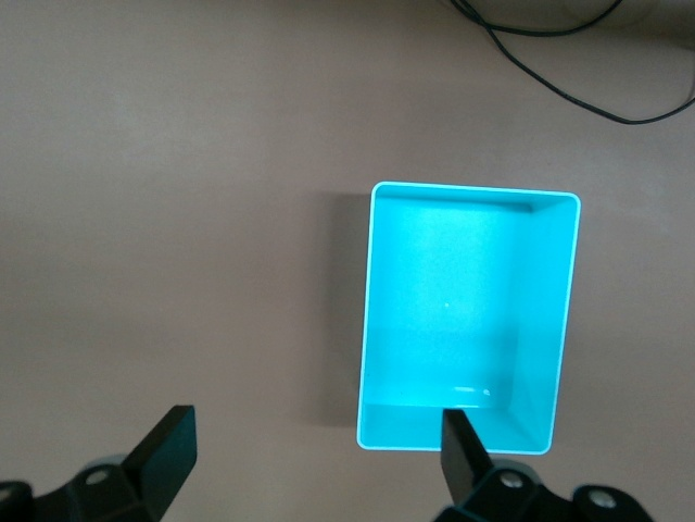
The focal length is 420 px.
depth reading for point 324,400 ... 0.61 m.
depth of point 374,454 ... 0.62 m.
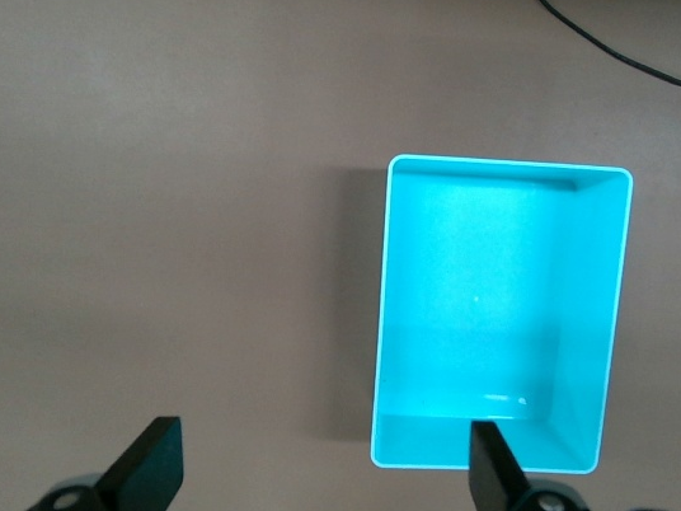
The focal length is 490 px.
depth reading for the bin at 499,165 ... 0.47 m.
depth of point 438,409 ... 0.60 m.
